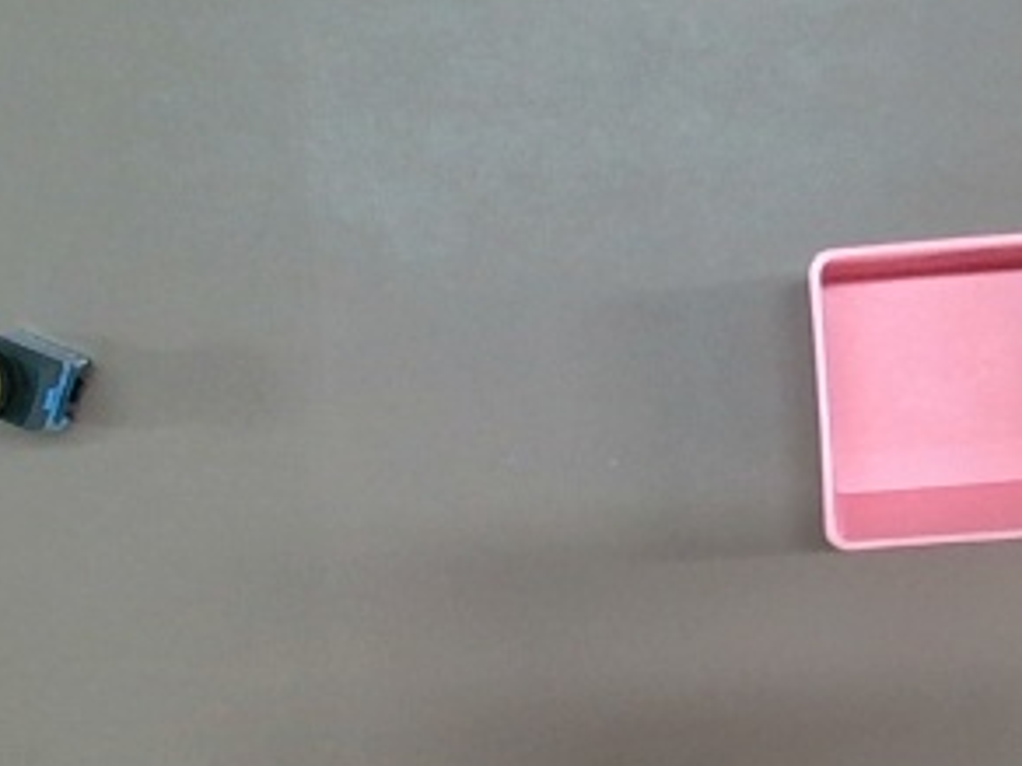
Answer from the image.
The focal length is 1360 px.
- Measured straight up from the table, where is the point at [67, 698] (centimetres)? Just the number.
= 0.0
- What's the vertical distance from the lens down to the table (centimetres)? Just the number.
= 56.0
